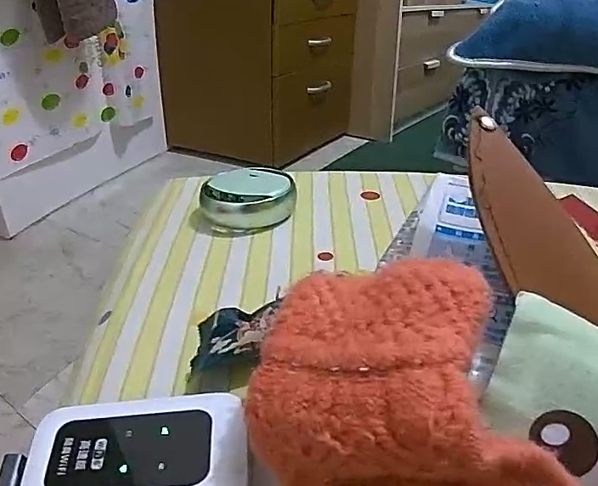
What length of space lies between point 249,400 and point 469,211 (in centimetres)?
12.9

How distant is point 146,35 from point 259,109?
44.7 centimetres

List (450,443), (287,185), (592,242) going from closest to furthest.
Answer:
(450,443) < (592,242) < (287,185)

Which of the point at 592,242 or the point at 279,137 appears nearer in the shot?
the point at 592,242

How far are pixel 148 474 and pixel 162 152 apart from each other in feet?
5.293

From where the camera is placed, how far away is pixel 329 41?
1477mm

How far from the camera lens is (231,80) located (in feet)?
4.739

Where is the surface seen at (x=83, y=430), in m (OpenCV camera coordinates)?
(-0.093, 0.073, 0.197)

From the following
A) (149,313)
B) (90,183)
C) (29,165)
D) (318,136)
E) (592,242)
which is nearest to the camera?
(592,242)

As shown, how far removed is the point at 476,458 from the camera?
113mm

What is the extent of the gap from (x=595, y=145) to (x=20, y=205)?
4.348ft

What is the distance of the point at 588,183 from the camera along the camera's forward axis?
0.572 m

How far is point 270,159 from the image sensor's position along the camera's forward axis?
150.1 cm

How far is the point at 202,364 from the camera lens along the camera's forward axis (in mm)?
234

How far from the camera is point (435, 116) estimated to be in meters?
1.928

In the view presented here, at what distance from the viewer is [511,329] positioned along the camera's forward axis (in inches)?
6.41

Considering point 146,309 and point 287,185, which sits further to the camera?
point 287,185

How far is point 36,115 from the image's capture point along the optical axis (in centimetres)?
124.8

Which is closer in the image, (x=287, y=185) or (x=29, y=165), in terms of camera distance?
(x=287, y=185)

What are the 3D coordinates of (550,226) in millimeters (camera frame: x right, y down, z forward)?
(95, -10, 185)

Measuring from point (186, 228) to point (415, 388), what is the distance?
0.911 ft

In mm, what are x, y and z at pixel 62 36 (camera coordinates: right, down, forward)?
(-592, -548, 1160)

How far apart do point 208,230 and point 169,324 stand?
0.104m
